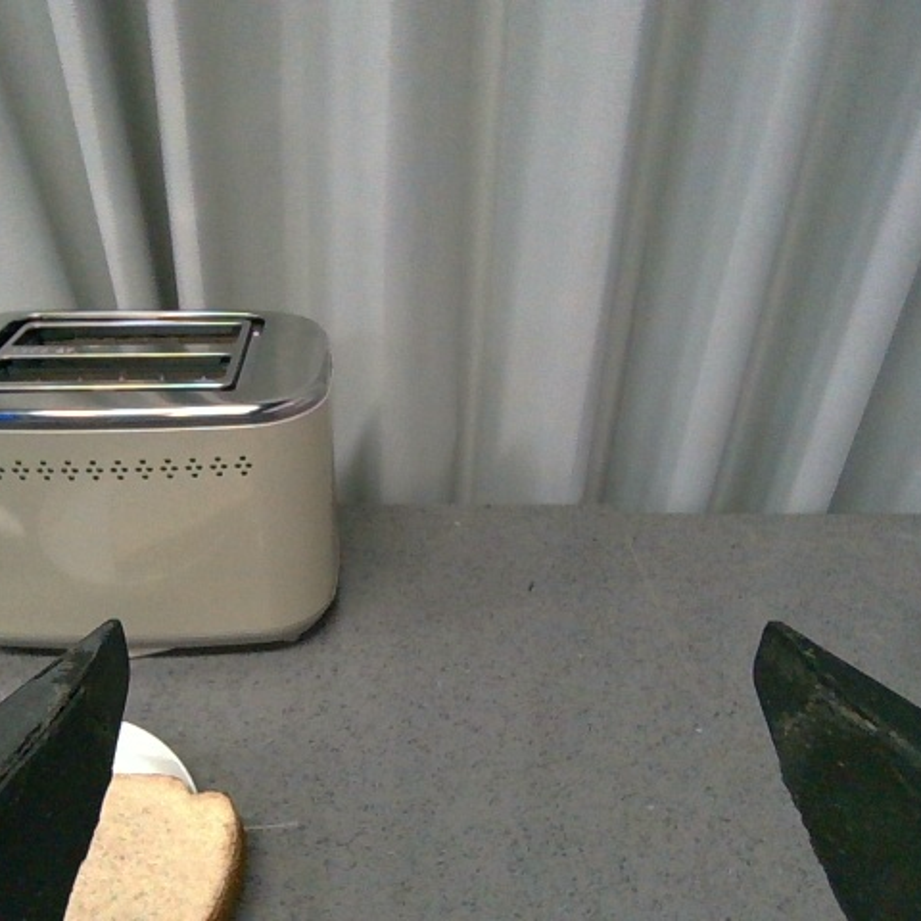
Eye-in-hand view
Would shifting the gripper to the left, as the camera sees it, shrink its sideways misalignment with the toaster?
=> Yes
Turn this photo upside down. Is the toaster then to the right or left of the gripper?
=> Right
